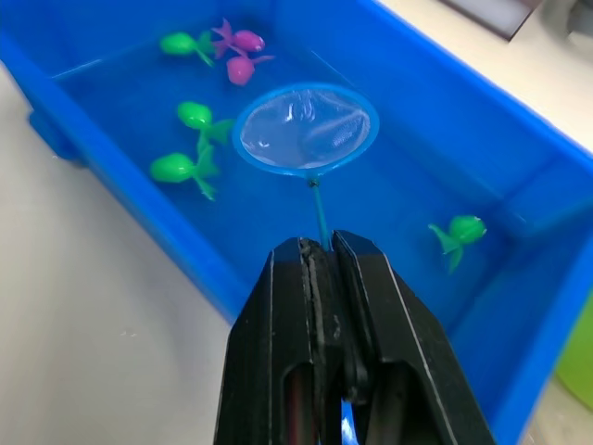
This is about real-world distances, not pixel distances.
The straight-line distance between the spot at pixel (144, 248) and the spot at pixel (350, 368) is 167 millimeters.
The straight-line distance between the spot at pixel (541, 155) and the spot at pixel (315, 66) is 162 millimeters.
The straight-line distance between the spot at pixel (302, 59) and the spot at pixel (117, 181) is 186 millimeters.
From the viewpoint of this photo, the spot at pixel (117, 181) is 143 millimeters away.
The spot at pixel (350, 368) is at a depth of 60 millimeters.
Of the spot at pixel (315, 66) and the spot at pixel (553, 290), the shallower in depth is the spot at pixel (553, 290).
